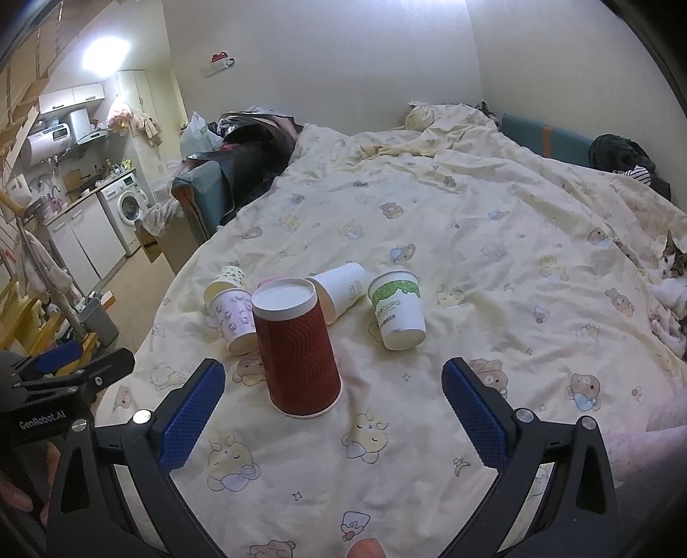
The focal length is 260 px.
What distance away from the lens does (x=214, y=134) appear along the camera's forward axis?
1113mm

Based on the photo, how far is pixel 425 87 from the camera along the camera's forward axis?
4.182 feet

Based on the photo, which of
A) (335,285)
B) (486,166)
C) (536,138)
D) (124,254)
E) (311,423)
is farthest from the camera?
(124,254)

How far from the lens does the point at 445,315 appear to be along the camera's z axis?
1.126ft

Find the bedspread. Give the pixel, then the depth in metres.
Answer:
[472, 241], 0.441 metres

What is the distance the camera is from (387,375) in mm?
288

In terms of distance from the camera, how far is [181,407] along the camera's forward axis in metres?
0.074

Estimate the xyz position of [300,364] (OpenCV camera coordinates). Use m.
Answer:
(-0.030, 0.072, 0.233)

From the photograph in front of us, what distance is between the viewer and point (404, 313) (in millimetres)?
298

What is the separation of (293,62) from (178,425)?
1846 millimetres

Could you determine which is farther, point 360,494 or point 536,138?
point 536,138

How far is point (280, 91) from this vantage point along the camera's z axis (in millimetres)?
1318

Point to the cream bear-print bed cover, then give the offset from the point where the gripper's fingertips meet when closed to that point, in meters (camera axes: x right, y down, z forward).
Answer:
(494, 223), offset (0.341, -0.167, 0.345)

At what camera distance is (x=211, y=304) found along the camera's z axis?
0.345 metres

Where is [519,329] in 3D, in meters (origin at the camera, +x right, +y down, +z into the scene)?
(0.249, 0.059, 0.286)

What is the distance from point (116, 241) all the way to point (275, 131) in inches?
84.15

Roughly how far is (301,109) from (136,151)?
2.164 metres

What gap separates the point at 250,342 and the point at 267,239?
0.942ft

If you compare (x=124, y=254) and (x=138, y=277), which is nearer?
(x=138, y=277)
